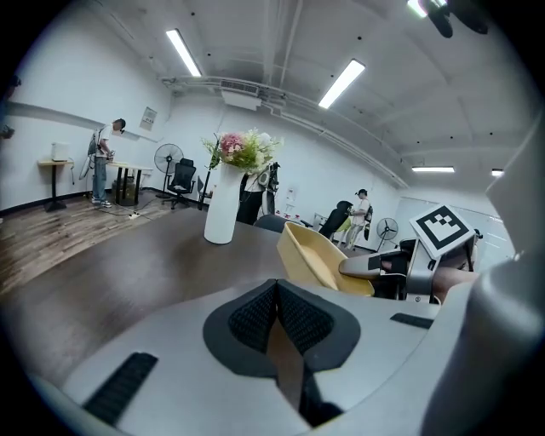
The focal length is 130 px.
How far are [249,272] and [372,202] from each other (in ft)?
15.09

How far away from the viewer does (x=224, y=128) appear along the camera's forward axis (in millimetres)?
2767

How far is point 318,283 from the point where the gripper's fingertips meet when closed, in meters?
0.05

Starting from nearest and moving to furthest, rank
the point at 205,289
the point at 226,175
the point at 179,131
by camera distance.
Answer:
the point at 205,289 < the point at 226,175 < the point at 179,131

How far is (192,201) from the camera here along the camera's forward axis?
286.4cm

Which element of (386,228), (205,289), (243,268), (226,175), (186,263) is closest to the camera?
(205,289)

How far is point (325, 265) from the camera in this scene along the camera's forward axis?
233 millimetres

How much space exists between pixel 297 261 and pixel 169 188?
3.00m

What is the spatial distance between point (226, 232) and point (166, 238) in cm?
17.2

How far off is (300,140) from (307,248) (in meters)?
3.45

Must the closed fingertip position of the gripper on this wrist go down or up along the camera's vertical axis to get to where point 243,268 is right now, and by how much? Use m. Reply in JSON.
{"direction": "down", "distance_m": 0.074}

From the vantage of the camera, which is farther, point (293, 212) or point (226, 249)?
point (293, 212)

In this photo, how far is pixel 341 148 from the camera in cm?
311.7

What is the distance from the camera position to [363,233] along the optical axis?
3654 millimetres

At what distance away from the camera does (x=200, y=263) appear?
261mm

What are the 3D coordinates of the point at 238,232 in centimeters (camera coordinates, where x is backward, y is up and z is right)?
(-49.6, -6.5, -13.5)

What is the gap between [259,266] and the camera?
329mm

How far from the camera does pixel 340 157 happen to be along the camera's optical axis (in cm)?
316.1

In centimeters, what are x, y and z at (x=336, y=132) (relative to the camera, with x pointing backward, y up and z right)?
(-284.2, 223.0, 170.5)

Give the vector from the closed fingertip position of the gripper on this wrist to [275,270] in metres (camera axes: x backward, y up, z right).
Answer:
(-0.220, -0.091, 0.000)

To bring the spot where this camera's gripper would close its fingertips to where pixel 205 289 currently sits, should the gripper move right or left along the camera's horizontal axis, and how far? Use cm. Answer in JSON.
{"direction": "left", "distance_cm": 13.0}

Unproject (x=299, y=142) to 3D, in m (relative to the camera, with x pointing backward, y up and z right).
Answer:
(-3.007, 1.901, 0.693)

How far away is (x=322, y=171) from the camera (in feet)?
10.48

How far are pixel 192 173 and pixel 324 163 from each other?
3.31m

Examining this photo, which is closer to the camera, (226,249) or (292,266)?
(292,266)

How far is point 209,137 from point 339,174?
3.55 metres

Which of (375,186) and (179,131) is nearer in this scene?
(179,131)
